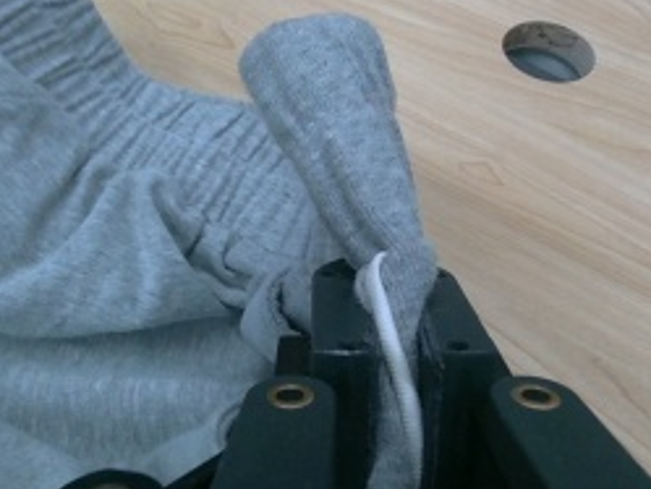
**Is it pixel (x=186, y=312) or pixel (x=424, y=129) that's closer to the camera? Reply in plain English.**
Between pixel (x=424, y=129) and pixel (x=186, y=312), the nearer to the camera turns out to be pixel (x=186, y=312).

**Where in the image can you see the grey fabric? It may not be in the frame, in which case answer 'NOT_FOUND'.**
(x=333, y=113)

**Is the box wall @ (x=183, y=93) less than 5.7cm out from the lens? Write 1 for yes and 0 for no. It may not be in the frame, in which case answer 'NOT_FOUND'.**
NOT_FOUND

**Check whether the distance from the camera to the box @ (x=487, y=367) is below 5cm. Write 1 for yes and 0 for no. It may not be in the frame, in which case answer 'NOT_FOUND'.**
NOT_FOUND

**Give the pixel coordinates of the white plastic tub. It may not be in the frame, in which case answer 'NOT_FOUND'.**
NOT_FOUND

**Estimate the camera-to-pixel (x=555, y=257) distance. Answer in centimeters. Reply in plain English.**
In this image, the depth of pixel (x=555, y=257) is roughly 23.8cm.

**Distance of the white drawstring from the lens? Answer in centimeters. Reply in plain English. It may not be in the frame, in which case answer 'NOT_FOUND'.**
The estimated depth of the white drawstring from the camera is 8.8cm.

